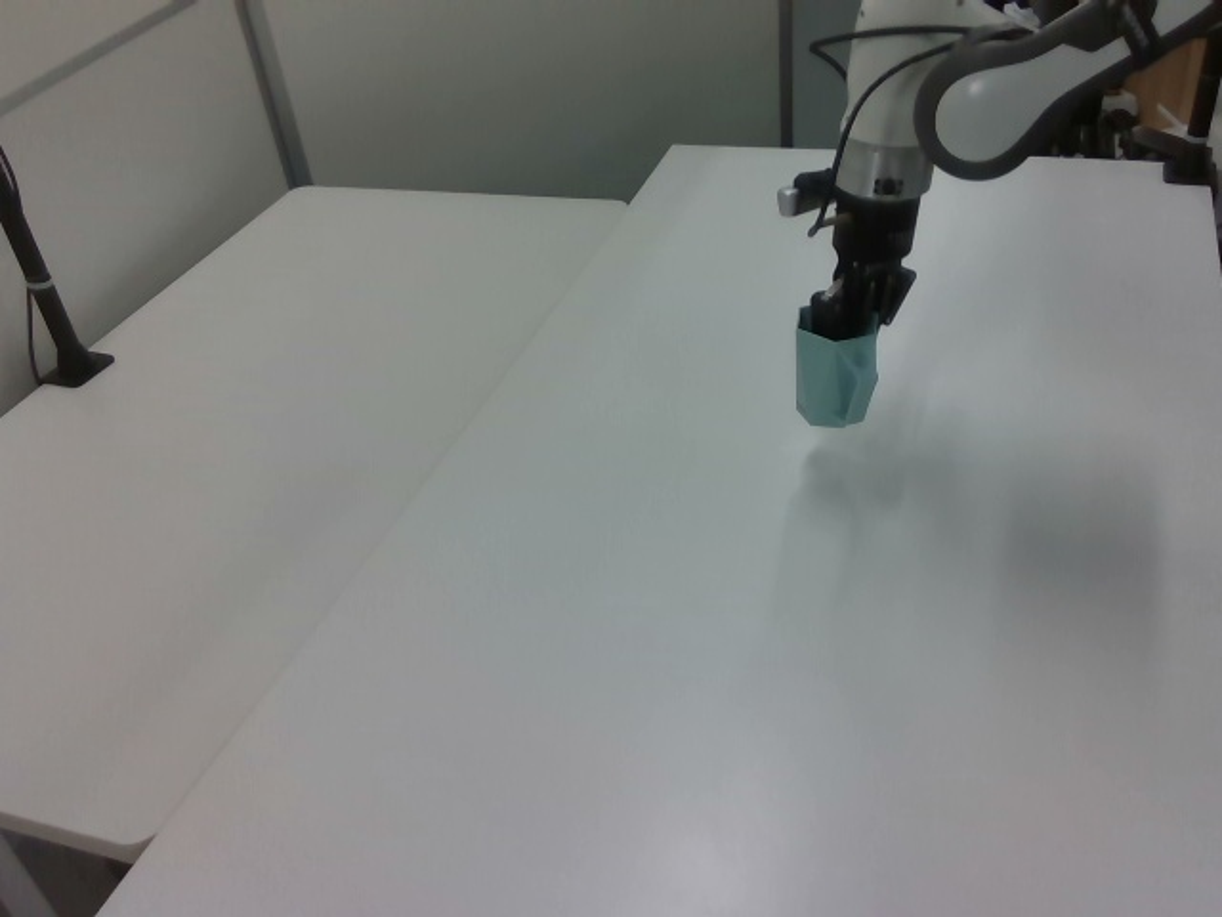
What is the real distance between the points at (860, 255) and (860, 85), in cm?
15.2
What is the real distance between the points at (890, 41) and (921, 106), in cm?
8.7
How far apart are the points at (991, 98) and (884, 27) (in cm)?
13.8
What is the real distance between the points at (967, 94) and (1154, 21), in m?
0.133
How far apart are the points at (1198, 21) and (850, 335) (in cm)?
39.5
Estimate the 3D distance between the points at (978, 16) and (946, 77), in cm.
10.6
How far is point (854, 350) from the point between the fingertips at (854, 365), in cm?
2.8
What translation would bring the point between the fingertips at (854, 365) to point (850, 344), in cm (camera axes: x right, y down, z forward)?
-1.0, -1.8, -3.2
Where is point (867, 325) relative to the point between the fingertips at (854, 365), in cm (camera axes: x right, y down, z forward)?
0.9, -3.8, -2.1
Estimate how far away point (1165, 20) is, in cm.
82.7
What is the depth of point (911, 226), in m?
1.065
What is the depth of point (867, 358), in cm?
115.8
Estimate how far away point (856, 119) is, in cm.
101.8
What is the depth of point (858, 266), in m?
1.081
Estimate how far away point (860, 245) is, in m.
1.066
